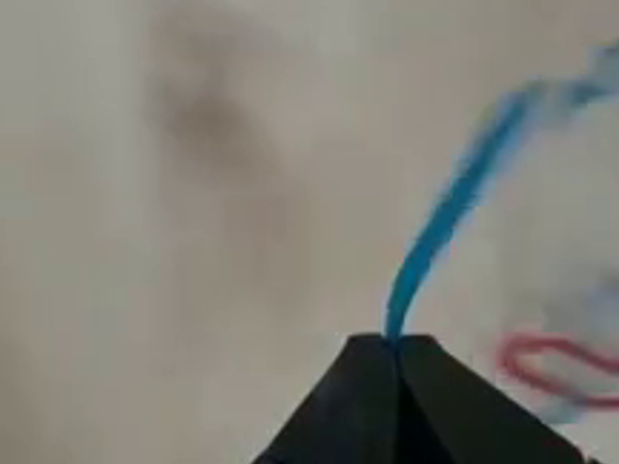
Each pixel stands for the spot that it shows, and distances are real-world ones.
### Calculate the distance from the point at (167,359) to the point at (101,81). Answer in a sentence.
The distance from the point at (167,359) to the point at (101,81) is 81 mm.

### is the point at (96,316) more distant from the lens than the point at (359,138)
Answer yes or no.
Yes.

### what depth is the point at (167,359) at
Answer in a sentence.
From the viewpoint of this photo, the point at (167,359) is 266 mm away.

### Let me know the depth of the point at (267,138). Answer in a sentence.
Looking through the camera, the point at (267,138) is about 235 mm away.

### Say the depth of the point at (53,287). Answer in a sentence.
The distance from the camera to the point at (53,287) comes out to 267 mm.

